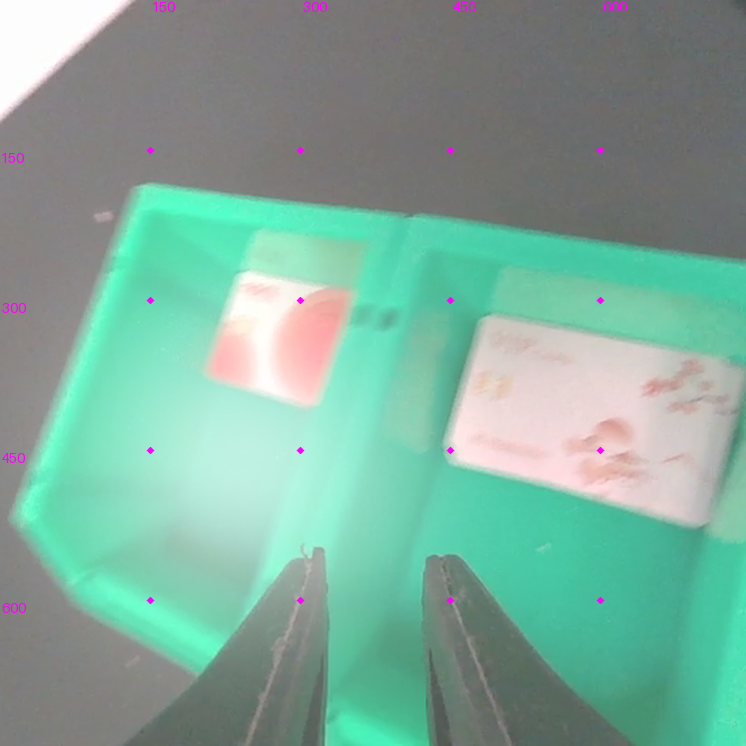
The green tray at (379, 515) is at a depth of 0.203 m.
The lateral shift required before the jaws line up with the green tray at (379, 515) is 0.003 m right.
